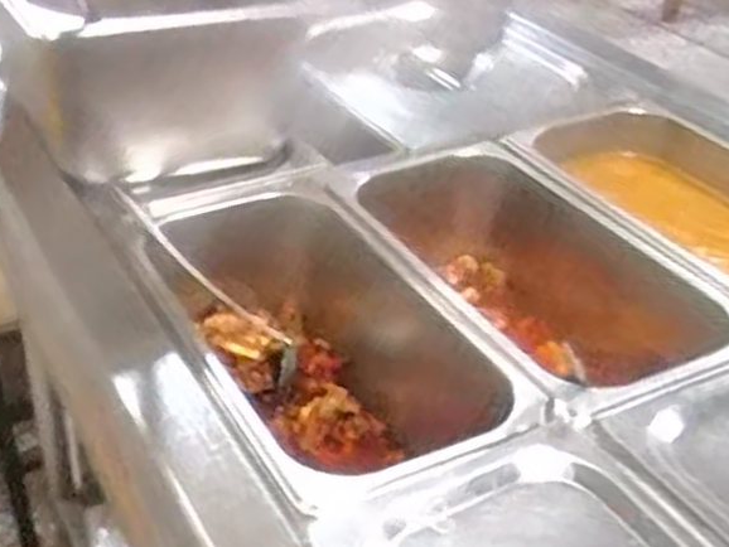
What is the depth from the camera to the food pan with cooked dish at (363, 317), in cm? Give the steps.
Edge pixels: (221, 186), (427, 470)
Actual size across the line of sight ≈ 25.4 cm
Size in pixels = √((427 − 221)² + (470 − 186)²) = 351 px
Focal length ≈ 1000 px
Distance from the camera = focal length × actual size ÷ size in pixels = 1000 × 25.4 ÷ 351 = 72.4 cm
